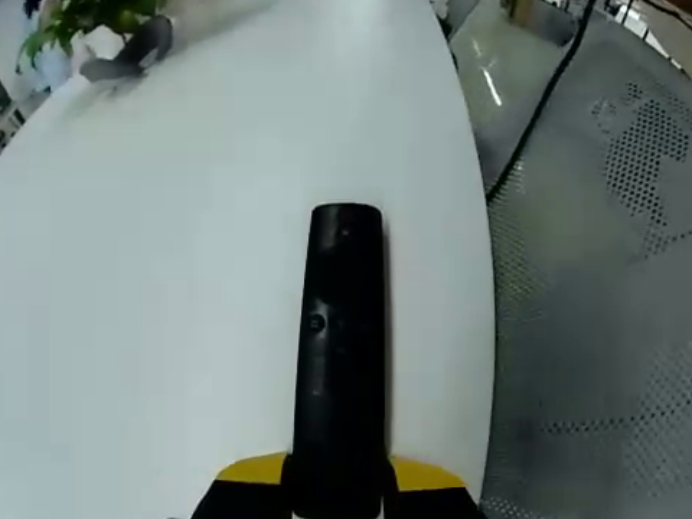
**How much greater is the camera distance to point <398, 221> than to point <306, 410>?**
6.7 centimeters

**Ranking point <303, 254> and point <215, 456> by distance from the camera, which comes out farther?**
point <303, 254>

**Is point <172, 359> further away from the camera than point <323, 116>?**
no

